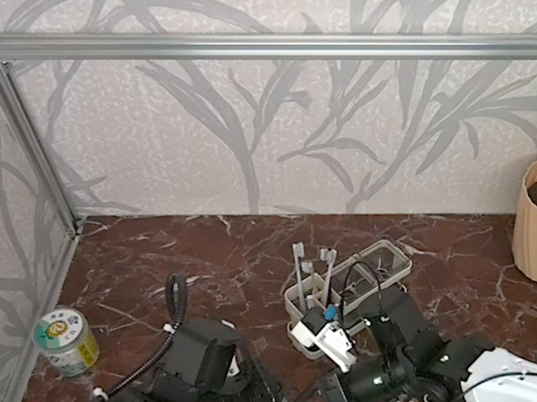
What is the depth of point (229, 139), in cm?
113.0
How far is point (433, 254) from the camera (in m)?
1.178
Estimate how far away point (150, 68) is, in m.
1.014
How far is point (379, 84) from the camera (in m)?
1.047
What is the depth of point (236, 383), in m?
0.690
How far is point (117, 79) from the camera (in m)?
1.023
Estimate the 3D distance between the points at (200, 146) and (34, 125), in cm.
29.4
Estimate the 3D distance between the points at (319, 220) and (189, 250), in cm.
27.4
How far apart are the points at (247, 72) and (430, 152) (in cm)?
38.1
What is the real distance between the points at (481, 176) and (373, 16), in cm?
41.0
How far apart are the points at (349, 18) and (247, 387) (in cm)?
61.4
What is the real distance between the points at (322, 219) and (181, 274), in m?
0.312
